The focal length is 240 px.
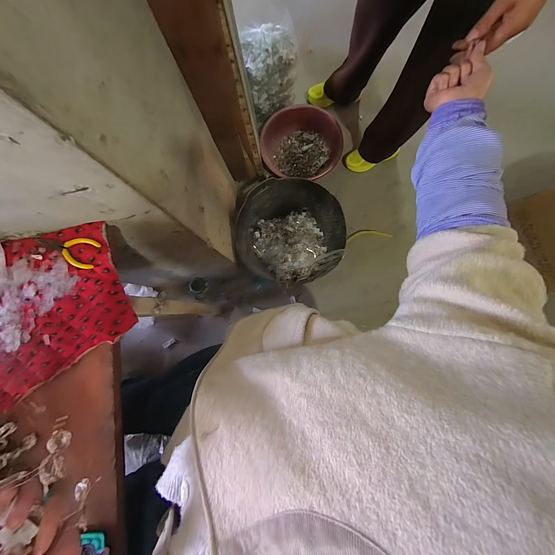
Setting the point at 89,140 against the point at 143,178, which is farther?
the point at 143,178

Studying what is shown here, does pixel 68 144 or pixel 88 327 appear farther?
pixel 88 327

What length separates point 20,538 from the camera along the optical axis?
0.23 meters

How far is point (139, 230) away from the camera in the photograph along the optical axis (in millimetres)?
502

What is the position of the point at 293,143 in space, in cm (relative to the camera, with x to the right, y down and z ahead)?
(8.0, -66.8, 122.0)

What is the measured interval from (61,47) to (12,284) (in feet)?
1.28

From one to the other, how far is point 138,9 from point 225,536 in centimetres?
80.3

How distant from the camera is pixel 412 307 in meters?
0.26

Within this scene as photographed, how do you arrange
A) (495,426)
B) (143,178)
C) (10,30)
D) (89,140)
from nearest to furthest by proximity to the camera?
(495,426) → (10,30) → (89,140) → (143,178)

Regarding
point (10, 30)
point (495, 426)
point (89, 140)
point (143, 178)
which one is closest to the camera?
point (495, 426)

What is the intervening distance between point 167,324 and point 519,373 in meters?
1.24

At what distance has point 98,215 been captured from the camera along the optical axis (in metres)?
0.42

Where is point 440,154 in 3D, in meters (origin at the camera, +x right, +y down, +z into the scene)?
(0.235, -0.178, 0.354)

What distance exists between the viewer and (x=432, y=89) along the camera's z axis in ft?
1.37

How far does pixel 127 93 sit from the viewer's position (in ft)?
1.27

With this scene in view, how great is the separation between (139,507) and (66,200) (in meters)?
0.83

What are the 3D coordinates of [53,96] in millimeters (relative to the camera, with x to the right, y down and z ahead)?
(-226, -182, 246)

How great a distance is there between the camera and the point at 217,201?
825mm

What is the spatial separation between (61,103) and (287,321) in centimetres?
40.8

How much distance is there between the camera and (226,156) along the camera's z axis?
1078 millimetres

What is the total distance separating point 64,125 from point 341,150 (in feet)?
3.62

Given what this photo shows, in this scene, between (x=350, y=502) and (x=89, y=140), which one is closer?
(x=350, y=502)

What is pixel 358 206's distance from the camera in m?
1.15
